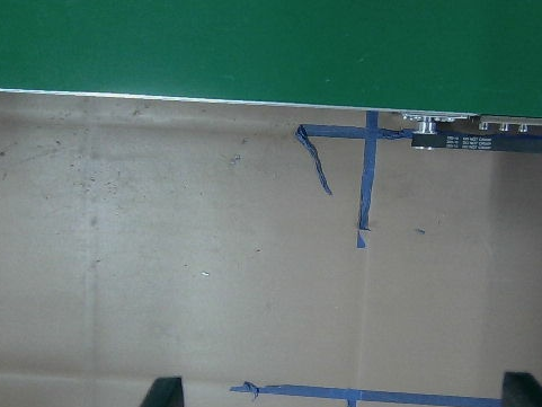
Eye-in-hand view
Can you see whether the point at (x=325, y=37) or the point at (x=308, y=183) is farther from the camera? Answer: The point at (x=308, y=183).
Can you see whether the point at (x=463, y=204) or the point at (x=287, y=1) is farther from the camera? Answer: The point at (x=463, y=204).
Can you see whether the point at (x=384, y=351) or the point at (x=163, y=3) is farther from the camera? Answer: The point at (x=384, y=351).
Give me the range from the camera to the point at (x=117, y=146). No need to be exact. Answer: 477 millimetres.
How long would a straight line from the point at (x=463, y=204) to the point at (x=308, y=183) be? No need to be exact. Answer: 138 millimetres.
